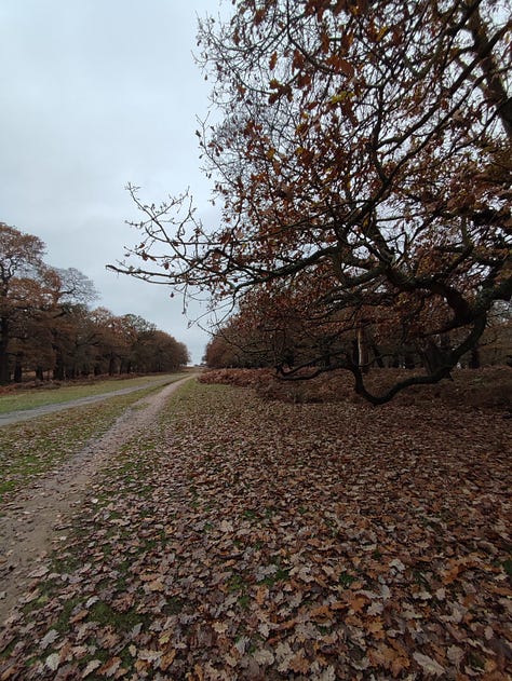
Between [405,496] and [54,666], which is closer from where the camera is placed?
[54,666]

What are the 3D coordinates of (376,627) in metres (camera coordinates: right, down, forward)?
(0.98, 2.34, 2.39)

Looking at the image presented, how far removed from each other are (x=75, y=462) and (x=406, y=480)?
6.97 meters

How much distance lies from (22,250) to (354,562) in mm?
32983

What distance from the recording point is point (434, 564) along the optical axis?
302 cm

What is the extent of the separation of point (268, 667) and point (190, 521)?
226 cm

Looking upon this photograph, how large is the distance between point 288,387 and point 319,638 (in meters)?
12.4

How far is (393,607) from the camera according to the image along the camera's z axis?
2.57m

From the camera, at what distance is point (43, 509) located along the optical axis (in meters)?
4.70

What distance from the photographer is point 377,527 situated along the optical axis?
3.73 metres

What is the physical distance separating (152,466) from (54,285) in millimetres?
29506

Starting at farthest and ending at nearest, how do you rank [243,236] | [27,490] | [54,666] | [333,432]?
[333,432] → [27,490] → [243,236] → [54,666]

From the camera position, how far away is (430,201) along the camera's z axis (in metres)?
5.10

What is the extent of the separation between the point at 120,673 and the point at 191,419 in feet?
29.5

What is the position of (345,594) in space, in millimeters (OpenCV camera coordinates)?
(838, 2386, 2760)

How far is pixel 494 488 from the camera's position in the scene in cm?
438

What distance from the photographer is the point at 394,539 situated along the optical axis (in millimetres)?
3480

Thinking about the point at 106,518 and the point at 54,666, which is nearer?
the point at 54,666

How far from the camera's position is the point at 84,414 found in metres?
12.6

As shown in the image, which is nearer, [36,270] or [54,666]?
[54,666]

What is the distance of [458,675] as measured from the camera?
6.55ft

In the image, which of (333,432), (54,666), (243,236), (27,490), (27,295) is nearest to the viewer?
(54,666)

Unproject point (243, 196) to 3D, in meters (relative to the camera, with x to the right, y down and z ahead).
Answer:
(-0.17, -2.01, 4.10)
